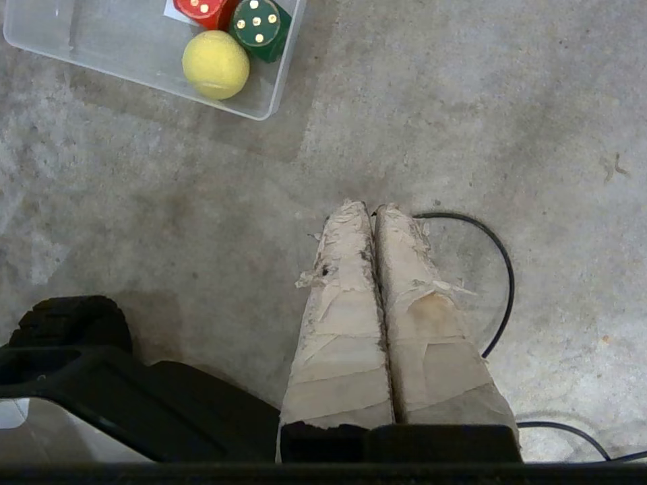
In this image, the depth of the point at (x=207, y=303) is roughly 536 millimeters.
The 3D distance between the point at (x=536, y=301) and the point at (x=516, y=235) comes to 84 millimeters.
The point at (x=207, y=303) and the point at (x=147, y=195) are 146 millimeters apart.
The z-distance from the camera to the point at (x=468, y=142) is 471 millimeters.
